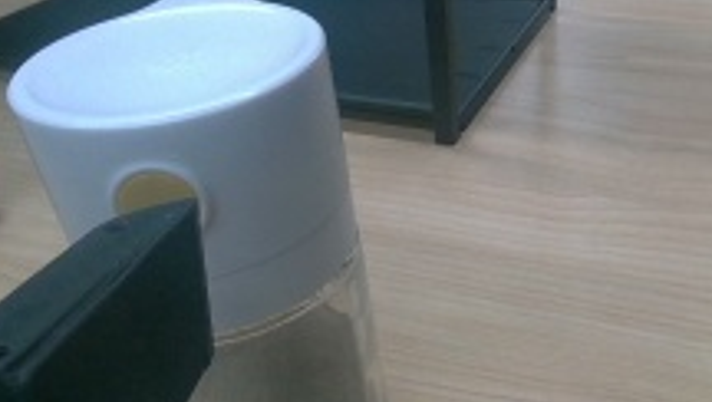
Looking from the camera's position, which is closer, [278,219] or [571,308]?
[278,219]

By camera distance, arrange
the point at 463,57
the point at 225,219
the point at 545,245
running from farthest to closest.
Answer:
the point at 463,57 > the point at 545,245 > the point at 225,219

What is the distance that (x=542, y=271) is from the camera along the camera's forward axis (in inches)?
11.80

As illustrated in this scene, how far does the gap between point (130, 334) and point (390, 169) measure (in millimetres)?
309

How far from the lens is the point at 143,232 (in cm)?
8.8

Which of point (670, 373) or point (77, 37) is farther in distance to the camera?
point (670, 373)

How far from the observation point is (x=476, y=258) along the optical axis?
0.314m

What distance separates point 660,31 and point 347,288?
40.5cm

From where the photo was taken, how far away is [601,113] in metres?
0.406

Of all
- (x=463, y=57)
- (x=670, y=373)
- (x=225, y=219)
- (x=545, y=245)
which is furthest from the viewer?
(x=463, y=57)

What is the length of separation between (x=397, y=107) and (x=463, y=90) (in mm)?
45

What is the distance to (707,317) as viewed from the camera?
0.869 feet

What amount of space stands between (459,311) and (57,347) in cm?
23.2

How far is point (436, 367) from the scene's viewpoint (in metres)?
0.265

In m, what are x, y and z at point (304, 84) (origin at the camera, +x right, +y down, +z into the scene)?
(-0.010, -0.024, 0.149)

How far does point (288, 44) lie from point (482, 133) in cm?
26.4

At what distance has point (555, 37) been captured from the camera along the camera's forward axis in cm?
50.8

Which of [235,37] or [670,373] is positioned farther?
[670,373]

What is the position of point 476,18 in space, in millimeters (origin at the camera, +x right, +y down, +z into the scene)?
(90, -136, 523)

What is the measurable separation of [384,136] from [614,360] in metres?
0.202

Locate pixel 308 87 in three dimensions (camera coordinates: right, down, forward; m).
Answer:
(-0.009, -0.023, 0.149)

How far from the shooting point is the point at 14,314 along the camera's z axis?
0.234ft

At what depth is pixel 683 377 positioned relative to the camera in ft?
0.800
